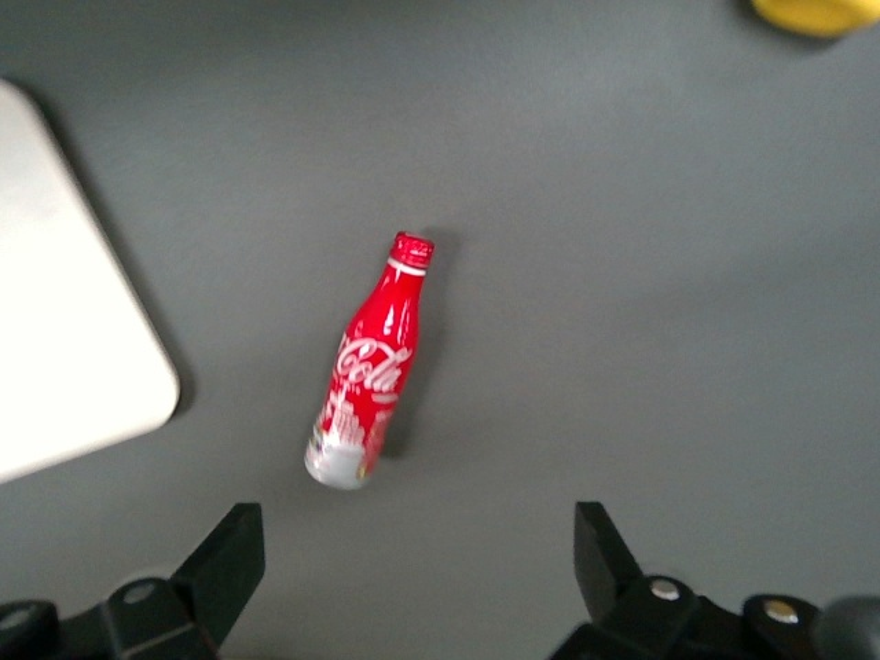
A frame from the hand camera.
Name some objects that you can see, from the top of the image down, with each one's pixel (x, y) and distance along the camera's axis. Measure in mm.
1. red coca-cola bottle: [376, 354], 353 mm
2. white rectangular board: [84, 369], 414 mm

